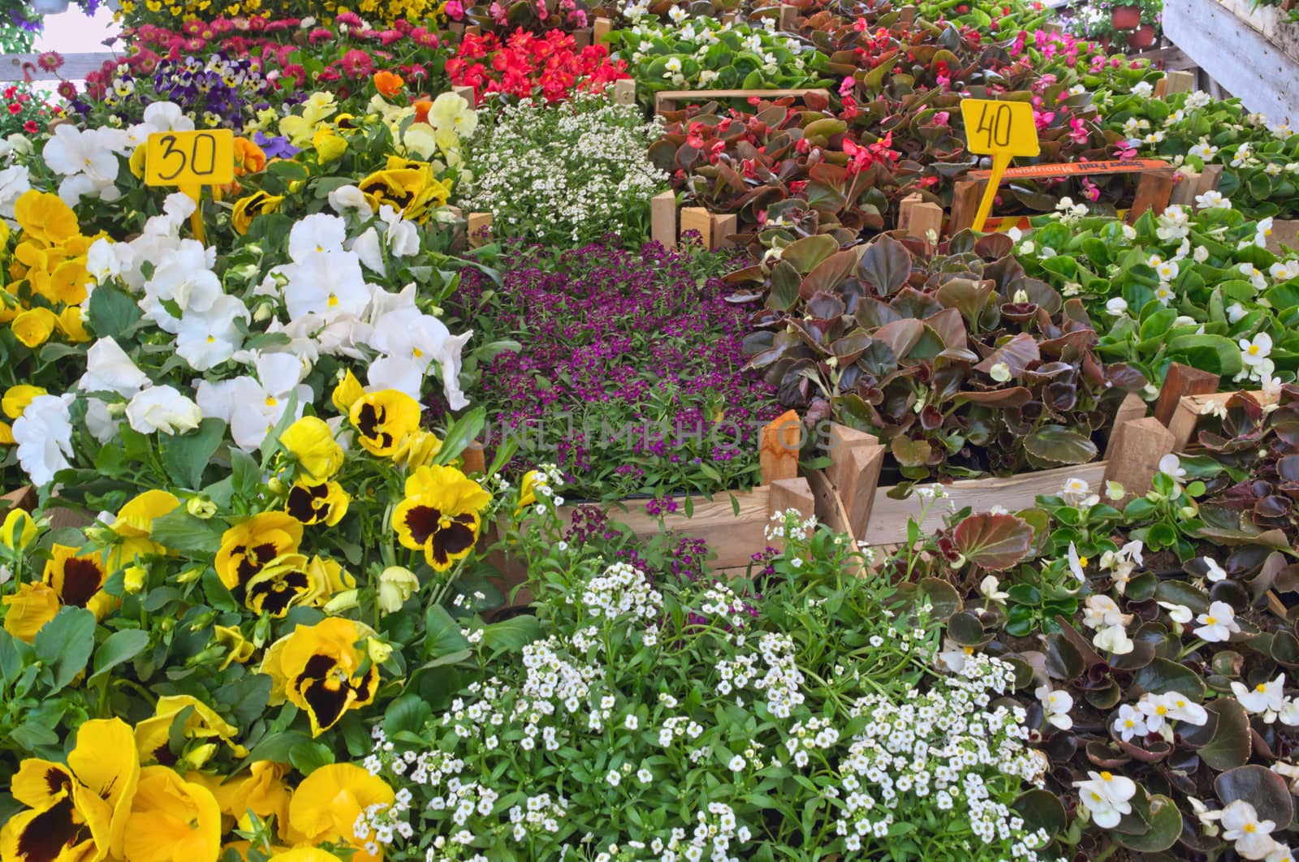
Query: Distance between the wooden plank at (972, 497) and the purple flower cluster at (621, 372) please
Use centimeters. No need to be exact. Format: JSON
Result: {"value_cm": 34}
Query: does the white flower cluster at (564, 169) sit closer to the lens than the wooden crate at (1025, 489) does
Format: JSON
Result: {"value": false}
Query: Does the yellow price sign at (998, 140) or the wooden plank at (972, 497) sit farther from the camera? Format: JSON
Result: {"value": "yellow price sign"}
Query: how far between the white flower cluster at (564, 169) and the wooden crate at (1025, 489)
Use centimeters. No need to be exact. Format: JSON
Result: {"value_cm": 65}
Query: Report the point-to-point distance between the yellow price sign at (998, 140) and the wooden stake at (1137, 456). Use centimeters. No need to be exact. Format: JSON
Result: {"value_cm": 40}
